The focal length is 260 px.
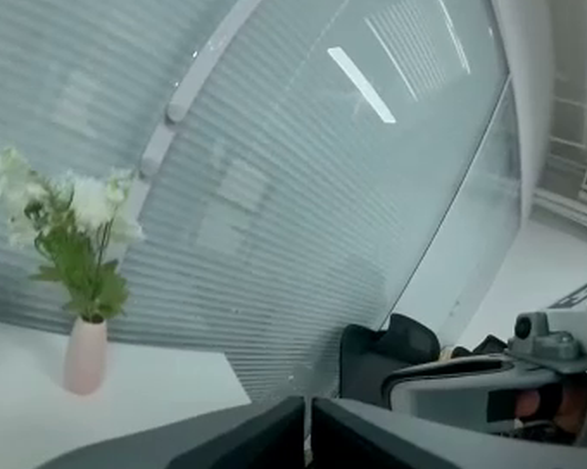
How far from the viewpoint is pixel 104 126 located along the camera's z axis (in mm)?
334

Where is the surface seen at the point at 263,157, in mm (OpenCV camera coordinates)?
(-59, -152, 513)

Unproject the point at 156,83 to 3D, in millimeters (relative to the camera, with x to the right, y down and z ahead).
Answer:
(-206, -234, 356)

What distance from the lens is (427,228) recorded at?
39.23 inches

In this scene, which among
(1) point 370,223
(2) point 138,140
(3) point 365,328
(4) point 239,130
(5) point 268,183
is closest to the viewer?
(2) point 138,140

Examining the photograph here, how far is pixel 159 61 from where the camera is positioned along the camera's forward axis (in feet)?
1.137

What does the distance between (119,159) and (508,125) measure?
1818mm

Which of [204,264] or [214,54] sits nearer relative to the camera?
[214,54]

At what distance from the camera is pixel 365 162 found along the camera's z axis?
67.5 centimetres

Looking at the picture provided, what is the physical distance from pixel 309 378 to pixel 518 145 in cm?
198.1

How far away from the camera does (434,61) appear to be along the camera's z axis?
692mm

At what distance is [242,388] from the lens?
46.8cm

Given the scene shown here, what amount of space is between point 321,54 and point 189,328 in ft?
2.131

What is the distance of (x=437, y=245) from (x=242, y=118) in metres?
1.006

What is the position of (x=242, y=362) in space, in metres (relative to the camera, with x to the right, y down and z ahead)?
(-0.146, 0.353, 0.660)

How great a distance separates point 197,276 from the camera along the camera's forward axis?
1.676ft

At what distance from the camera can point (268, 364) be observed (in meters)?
0.724

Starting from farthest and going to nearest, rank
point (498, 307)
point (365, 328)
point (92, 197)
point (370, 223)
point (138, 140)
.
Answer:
point (498, 307), point (365, 328), point (370, 223), point (138, 140), point (92, 197)

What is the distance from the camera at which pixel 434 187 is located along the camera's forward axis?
91.9 cm

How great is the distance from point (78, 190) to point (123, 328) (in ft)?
1.100

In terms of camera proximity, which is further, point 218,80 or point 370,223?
point 370,223

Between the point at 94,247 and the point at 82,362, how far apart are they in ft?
0.524

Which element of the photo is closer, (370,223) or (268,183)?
(268,183)
